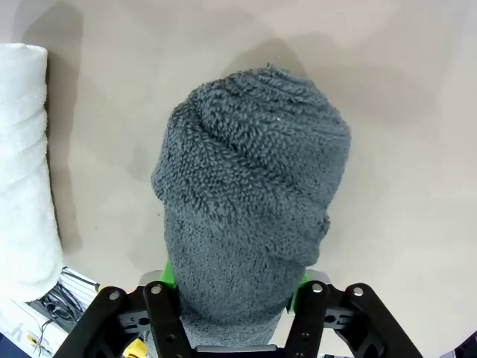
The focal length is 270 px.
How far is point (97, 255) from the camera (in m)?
0.214
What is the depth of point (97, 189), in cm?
17.7
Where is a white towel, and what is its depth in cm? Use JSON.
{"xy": [27, 156], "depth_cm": 13.7}
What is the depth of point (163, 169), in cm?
9.0
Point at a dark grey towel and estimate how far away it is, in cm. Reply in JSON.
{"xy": [253, 208], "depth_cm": 8.3}
